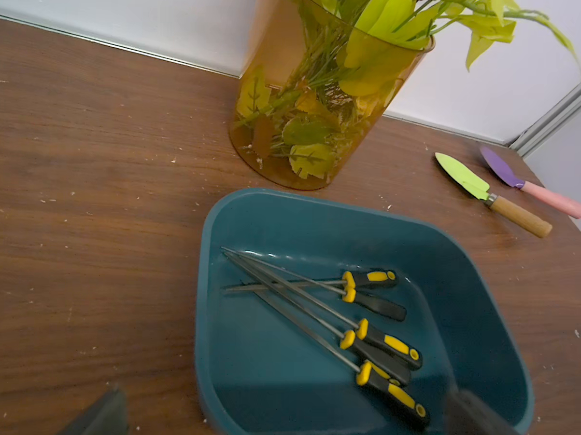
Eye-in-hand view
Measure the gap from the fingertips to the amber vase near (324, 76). approx 25.3 centimeters
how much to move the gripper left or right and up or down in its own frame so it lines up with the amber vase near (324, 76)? right 3.8 centimeters and up 5.9 centimeters
